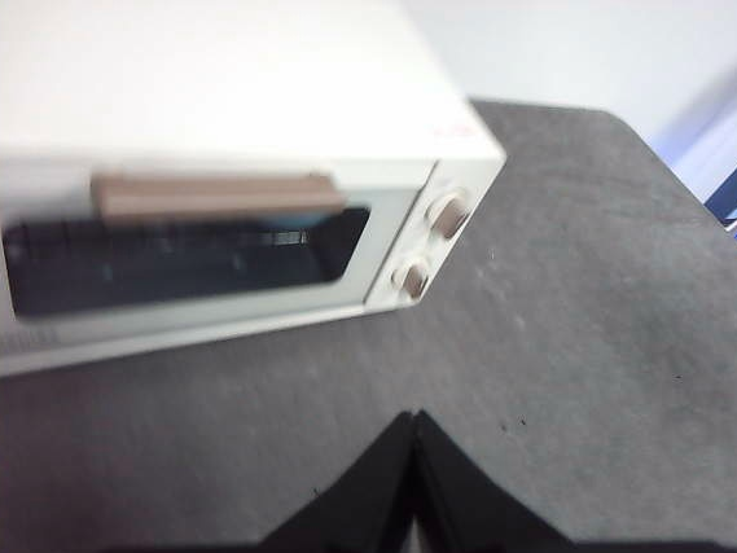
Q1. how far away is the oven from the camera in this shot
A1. 0.321 metres.

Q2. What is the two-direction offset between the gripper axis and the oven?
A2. Left: 0.104 metres; up: 0.018 metres.

